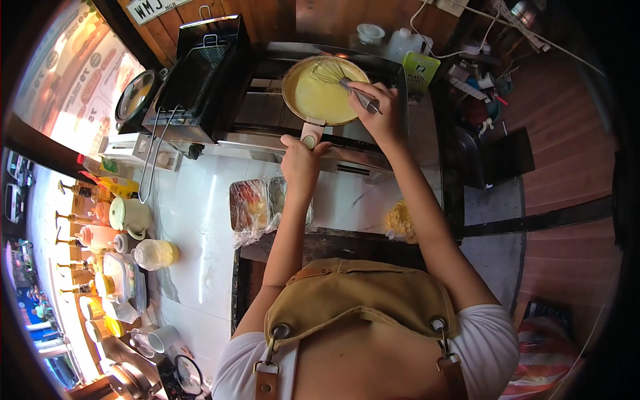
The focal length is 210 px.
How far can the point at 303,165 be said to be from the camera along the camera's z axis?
13.87 inches

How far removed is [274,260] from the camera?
36.1 centimetres

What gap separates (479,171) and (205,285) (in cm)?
153.3

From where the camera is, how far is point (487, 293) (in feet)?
0.608

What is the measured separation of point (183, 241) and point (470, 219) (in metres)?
1.467

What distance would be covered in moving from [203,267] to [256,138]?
412 millimetres

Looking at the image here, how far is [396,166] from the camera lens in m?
0.335

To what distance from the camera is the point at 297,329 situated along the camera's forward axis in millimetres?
195

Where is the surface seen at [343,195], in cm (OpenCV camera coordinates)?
(7.8, -0.6, 55.9)

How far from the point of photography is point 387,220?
523 mm

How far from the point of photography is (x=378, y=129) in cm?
31.1

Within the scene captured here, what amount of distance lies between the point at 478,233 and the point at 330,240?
1.141 metres

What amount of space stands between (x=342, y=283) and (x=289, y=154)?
237 millimetres

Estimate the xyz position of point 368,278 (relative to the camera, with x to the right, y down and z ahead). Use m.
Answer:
(0.071, 0.107, 0.251)

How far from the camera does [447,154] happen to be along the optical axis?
1.849ft

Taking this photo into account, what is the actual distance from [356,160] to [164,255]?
58.2cm

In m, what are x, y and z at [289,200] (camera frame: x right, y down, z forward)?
(-0.044, 0.004, 0.356)

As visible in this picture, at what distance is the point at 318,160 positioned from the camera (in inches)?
14.72
